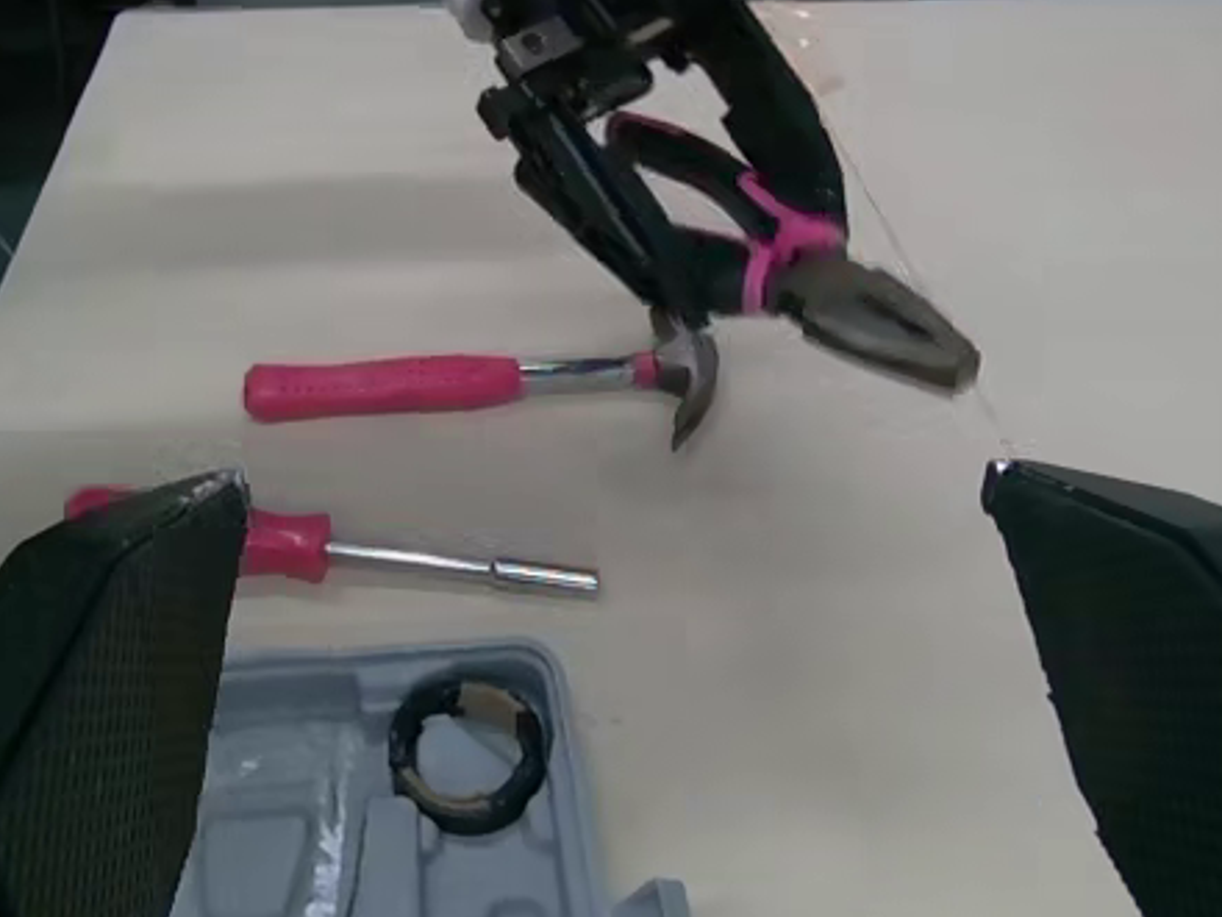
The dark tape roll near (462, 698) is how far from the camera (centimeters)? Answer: 30.5
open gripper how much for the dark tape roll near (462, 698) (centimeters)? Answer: 4.2
